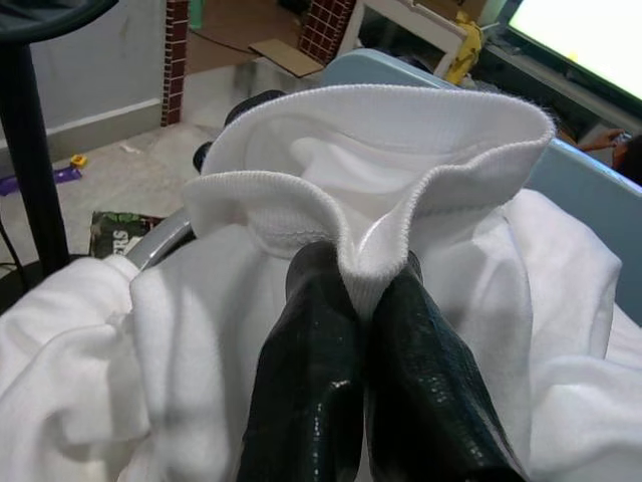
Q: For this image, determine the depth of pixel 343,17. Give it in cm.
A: 164.0 centimetres.
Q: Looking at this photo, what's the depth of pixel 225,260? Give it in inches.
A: 4.4 inches.
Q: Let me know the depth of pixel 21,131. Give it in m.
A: 0.421 metres.
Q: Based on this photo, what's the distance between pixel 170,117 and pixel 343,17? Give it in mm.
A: 899 millimetres.
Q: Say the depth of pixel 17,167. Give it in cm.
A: 44.7 centimetres.
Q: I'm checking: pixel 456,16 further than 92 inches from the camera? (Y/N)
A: N.
